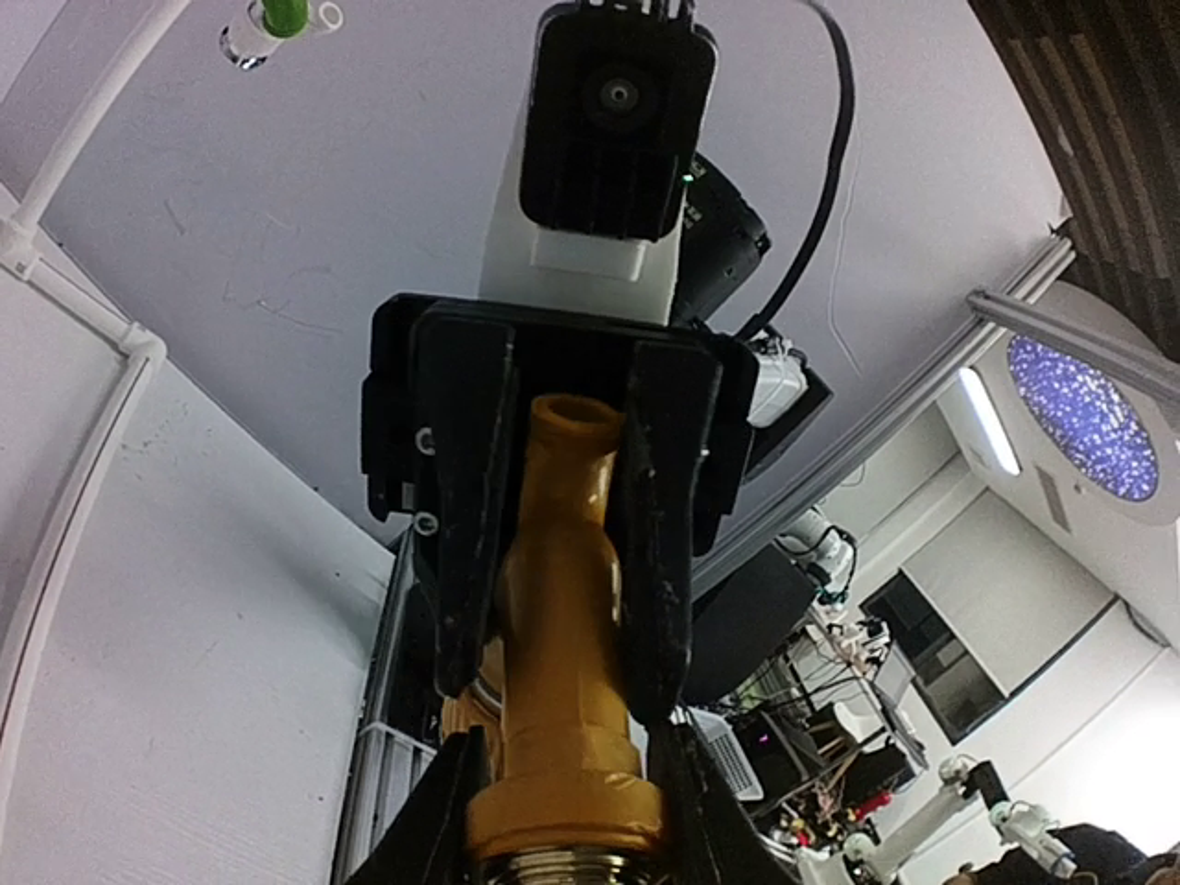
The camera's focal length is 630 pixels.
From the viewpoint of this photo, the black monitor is 148.6 cm away.
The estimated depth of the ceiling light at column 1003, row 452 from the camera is 375.8 cm.
